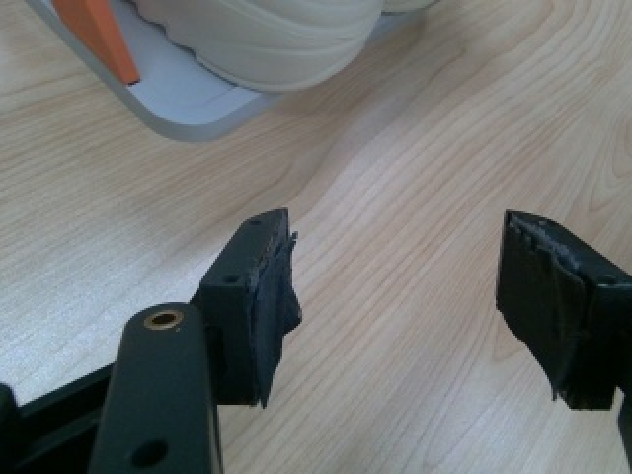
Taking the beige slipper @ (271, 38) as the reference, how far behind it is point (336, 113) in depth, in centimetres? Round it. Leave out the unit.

5

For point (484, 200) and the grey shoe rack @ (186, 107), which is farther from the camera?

point (484, 200)

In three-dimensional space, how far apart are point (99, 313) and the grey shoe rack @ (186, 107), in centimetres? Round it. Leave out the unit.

9

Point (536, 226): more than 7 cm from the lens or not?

Yes

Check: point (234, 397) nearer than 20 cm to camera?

Yes

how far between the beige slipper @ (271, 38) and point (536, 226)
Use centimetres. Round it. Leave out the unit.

12

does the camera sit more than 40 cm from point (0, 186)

No

